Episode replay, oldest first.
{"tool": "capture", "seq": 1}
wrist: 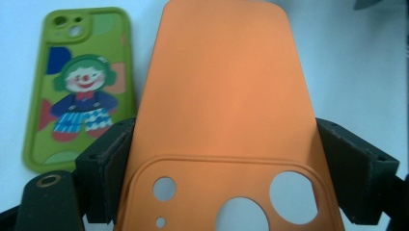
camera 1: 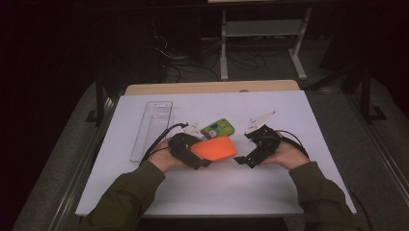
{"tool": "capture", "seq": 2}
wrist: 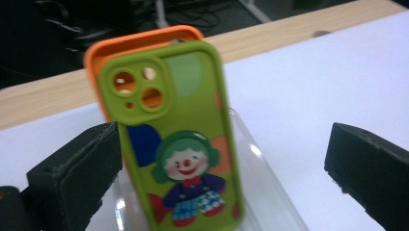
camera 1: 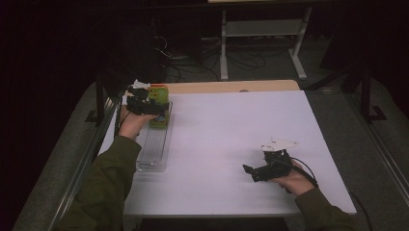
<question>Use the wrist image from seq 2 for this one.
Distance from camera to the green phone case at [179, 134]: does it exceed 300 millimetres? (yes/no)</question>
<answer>No.</answer>
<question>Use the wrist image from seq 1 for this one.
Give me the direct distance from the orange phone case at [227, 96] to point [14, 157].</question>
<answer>About 166 millimetres.</answer>
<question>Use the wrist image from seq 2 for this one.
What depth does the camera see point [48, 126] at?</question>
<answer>About 245 millimetres.</answer>
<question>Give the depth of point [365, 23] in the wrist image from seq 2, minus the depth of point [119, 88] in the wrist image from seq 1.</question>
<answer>255 millimetres.</answer>
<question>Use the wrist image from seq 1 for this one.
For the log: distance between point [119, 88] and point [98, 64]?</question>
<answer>About 30 millimetres.</answer>
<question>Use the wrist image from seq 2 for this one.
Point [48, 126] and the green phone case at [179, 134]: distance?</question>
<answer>About 192 millimetres.</answer>
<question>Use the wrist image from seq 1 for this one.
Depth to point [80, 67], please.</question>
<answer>About 173 millimetres.</answer>
